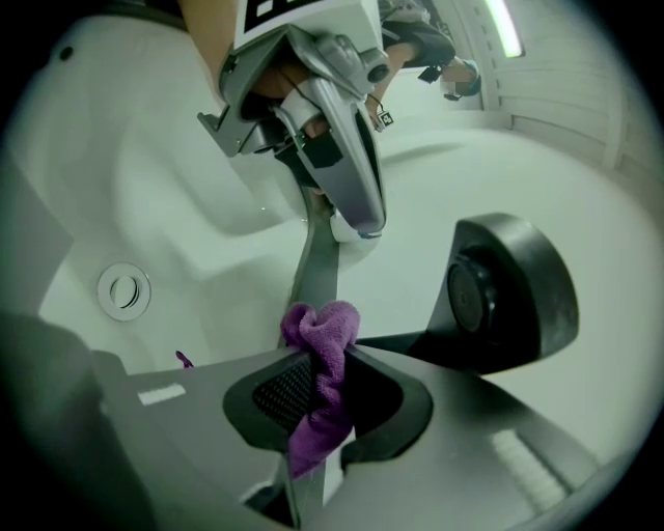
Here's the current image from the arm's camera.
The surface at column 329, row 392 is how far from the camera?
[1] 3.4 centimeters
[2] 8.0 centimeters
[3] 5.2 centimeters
2

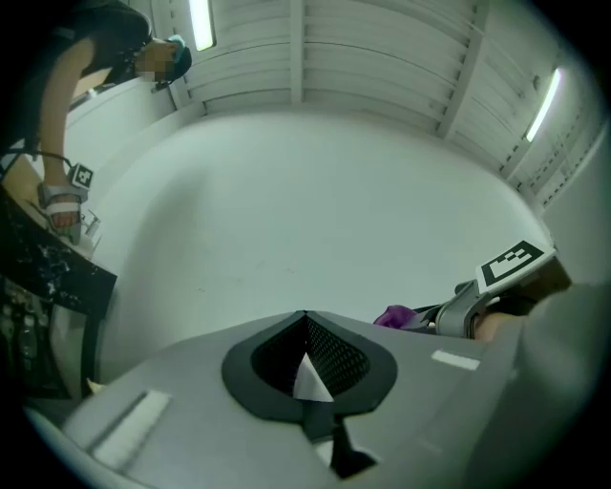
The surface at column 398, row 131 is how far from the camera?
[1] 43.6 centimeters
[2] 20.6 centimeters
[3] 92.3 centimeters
3

